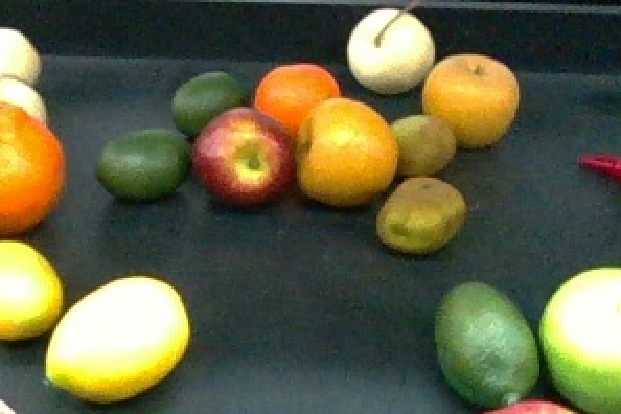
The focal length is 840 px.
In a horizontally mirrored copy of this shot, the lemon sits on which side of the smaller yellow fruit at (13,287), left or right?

Left

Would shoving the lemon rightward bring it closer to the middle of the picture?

Yes

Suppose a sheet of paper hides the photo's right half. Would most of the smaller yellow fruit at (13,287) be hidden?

No

